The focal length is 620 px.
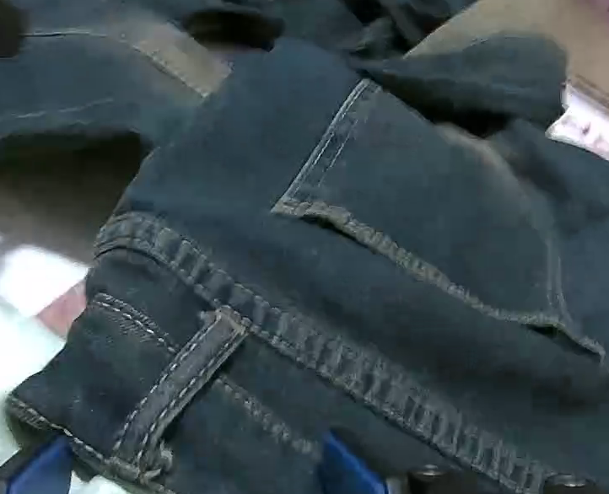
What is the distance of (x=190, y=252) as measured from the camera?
18.5 centimetres

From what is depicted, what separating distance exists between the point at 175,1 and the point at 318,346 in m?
0.328

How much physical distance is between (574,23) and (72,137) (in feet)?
1.514

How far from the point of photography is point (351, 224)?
0.208 m

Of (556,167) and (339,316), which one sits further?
(556,167)

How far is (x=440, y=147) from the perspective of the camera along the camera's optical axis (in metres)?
0.252

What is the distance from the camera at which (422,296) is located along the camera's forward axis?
197mm

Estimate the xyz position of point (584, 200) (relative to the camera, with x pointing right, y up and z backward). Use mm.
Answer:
(142, 25, -295)

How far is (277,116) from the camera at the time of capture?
229mm

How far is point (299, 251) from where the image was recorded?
0.633 ft

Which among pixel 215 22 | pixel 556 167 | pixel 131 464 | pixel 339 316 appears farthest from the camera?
pixel 215 22

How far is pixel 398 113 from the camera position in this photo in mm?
253

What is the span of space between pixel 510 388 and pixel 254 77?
0.480 feet

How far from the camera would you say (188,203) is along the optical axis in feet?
0.643

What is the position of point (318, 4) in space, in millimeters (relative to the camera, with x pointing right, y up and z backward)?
(15, 175, -432)

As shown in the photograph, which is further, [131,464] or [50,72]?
[50,72]

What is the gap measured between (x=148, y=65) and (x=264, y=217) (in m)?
0.104

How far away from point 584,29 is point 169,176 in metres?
0.455

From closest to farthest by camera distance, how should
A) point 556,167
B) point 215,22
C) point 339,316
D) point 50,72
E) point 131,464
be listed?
point 131,464
point 339,316
point 50,72
point 556,167
point 215,22

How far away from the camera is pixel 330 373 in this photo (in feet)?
0.592

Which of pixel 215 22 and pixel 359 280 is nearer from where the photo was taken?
pixel 359 280

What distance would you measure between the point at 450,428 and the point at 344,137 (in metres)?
0.111

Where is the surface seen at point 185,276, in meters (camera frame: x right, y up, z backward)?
(-0.035, -0.009, -0.181)
